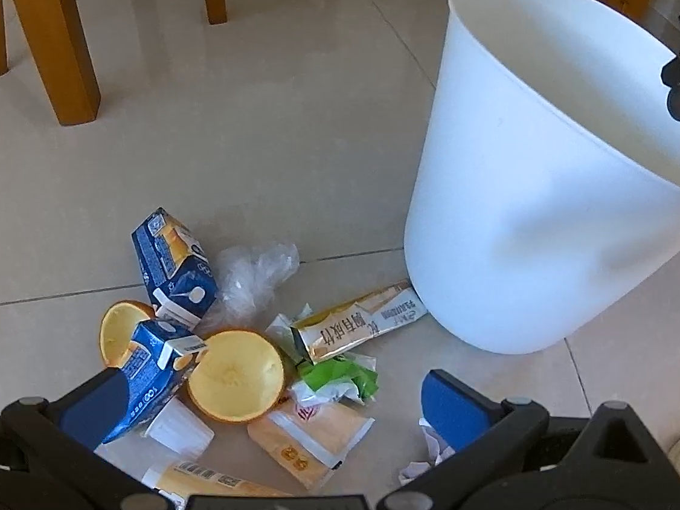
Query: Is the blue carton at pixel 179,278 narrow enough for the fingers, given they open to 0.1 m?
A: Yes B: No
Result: A
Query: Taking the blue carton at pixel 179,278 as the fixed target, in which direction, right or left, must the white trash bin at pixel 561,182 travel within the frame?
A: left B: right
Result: A
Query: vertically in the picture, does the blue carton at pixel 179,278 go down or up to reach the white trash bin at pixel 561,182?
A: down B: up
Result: B
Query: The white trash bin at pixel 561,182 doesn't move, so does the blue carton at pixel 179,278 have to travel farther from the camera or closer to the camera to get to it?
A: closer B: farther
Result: A
